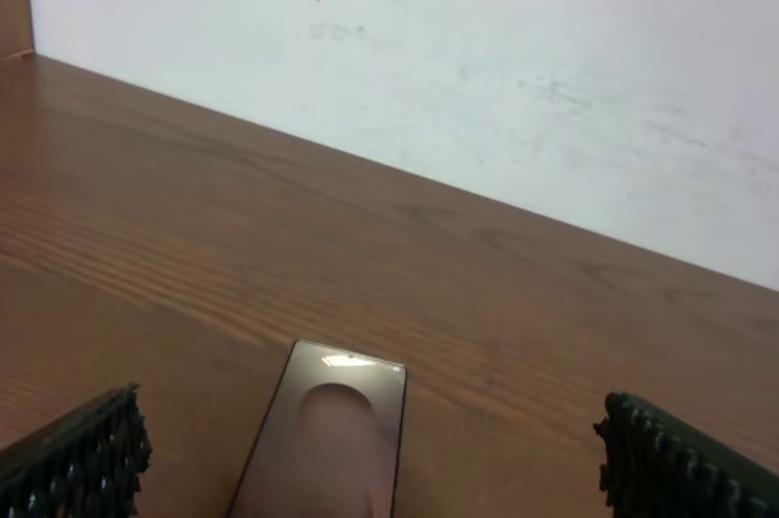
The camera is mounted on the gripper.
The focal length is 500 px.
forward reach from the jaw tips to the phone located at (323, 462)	4.6 inches
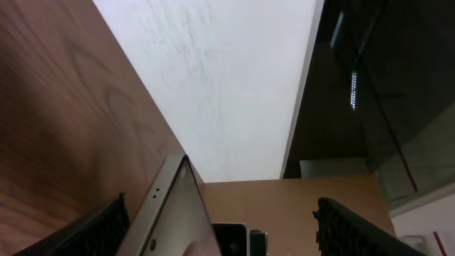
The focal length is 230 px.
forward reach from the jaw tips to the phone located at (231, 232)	3.3 inches
